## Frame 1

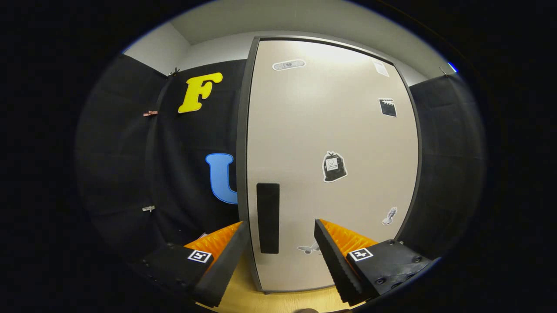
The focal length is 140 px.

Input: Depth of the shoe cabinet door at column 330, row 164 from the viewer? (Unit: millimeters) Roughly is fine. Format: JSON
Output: {"value_mm": 205}
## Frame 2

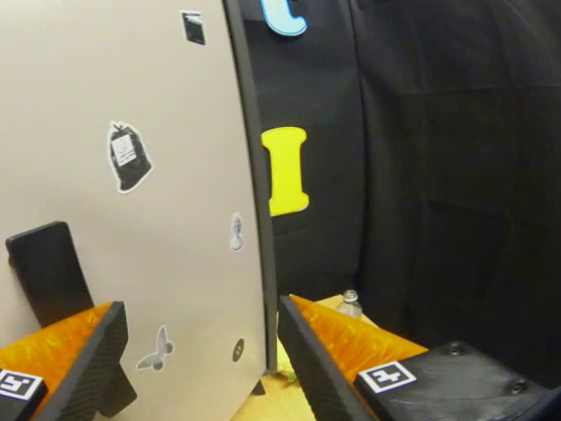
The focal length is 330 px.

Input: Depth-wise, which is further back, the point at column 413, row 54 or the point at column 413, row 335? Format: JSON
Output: {"value": "point at column 413, row 335"}
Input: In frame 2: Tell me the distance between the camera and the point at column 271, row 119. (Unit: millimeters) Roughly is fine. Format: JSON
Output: {"value_mm": 1010}
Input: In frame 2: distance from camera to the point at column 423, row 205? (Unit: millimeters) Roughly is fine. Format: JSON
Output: {"value_mm": 1075}
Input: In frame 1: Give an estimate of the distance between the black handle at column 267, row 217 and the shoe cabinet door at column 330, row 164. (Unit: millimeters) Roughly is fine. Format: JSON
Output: {"value_mm": 132}
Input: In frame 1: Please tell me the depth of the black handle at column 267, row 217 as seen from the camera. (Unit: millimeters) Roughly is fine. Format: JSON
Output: {"value_mm": 202}
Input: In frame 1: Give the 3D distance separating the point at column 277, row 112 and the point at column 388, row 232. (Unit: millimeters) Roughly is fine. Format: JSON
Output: {"value_mm": 361}
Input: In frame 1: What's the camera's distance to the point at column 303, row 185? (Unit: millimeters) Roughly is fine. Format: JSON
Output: {"value_mm": 206}
